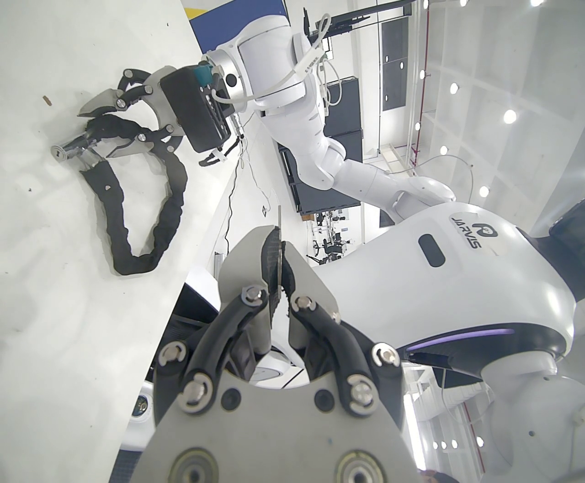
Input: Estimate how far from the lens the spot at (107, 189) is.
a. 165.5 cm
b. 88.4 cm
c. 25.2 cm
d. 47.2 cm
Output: c
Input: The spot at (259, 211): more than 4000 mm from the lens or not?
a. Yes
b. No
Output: b
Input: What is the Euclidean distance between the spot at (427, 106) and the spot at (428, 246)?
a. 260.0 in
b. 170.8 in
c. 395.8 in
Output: a
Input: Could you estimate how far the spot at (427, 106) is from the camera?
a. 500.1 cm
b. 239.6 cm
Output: a
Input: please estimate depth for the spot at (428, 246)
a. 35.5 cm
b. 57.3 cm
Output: a
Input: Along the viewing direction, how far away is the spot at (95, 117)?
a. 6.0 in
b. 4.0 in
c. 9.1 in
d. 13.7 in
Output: c
